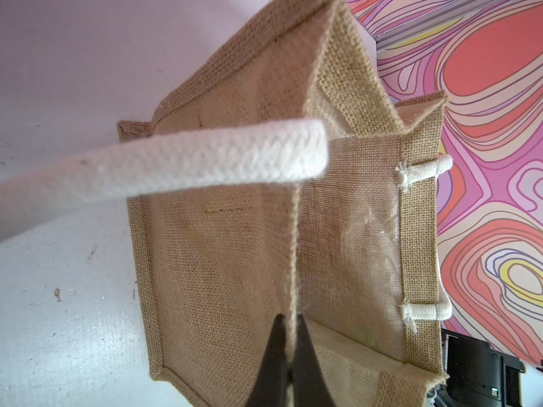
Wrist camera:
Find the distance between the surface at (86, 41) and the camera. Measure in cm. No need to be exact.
21
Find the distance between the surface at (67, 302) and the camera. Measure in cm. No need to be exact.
21
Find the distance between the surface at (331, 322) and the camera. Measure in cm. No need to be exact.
26
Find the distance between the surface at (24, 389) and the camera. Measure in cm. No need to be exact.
19
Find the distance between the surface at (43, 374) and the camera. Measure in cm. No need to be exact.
20
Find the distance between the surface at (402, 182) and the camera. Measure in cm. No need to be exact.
20
